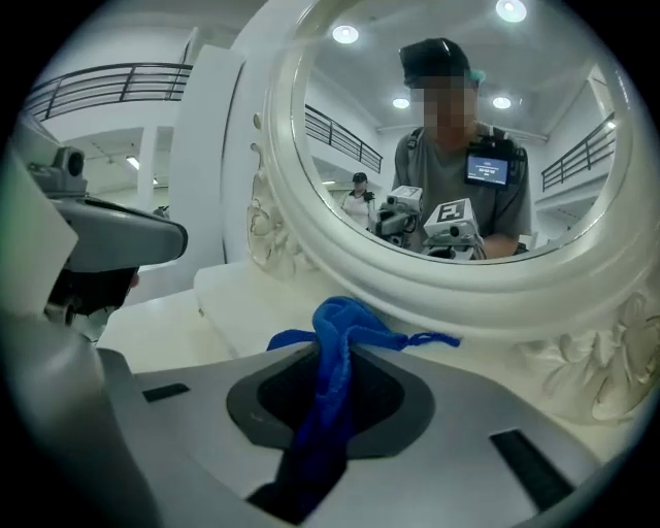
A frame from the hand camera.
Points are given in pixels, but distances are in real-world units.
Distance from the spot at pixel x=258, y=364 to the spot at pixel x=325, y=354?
approx 4.3 cm
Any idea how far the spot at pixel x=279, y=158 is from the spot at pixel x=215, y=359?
About 34.8 cm.
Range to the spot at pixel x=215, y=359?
Estimated at 19.7 cm.
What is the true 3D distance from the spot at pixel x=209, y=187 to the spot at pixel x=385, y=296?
103.4 cm or so.
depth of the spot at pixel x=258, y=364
Roughly 6.8 cm.
